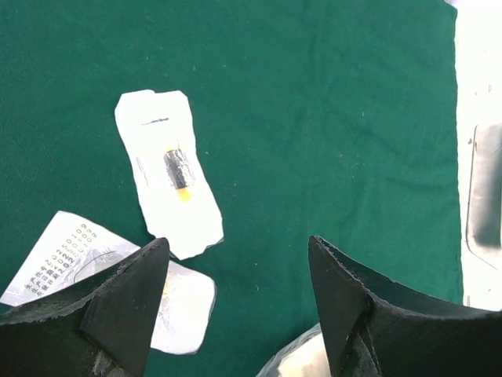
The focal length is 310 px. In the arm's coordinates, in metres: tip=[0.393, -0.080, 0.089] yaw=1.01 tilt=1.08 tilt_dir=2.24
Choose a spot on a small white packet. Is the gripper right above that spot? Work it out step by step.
Small white packet: pixel (178, 204)
Where the gripper would land: (187, 239)
Error right in the image ≈ -0.007 m
Error up in the image ≈ 0.024 m
Image right, in the arm's axes = (cos(yaw), sin(yaw)) = (cos(1.01), sin(1.01)) = (0.532, 0.847)
Image up, in the arm's axes = (-sin(yaw), cos(yaw)) = (-0.847, 0.532)
Move = error right × image right + error up × image up = -0.007 × (0.532, 0.847) + 0.024 × (-0.847, 0.532) = (-0.024, 0.007) m
New position = tip + move = (0.393, -0.080) + (-0.024, 0.007) = (0.369, -0.073) m
Length of the move = √((-0.024)² + 0.007²) = 0.025 m
Lined up (within 0.02 m)? 0.025 ≥ 0.02, so no
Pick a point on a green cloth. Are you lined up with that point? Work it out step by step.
Green cloth: pixel (323, 100)
Where the gripper would land: (187, 239)
Error right in the image ≈ 0.135 m
Error up in the image ≈ 0.134 m
Image right, in the arm's axes = (cos(yaw), sin(yaw)) = (cos(1.01), sin(1.01)) = (0.532, 0.847)
Image up, in the arm's axes = (-sin(yaw), cos(yaw)) = (-0.847, 0.532)
Move = error right × image right + error up × image up = 0.135 × (0.532, 0.847) + 0.134 × (-0.847, 0.532) = (-0.042, 0.186) m
New position = tip + move = (0.393, -0.080) + (-0.042, 0.186) = (0.351, 0.106) m
Length of the move = √((-0.042)² + 0.186²) = 0.191 m
Lined up (within 0.02 m)? 0.191 ≥ 0.02, so no
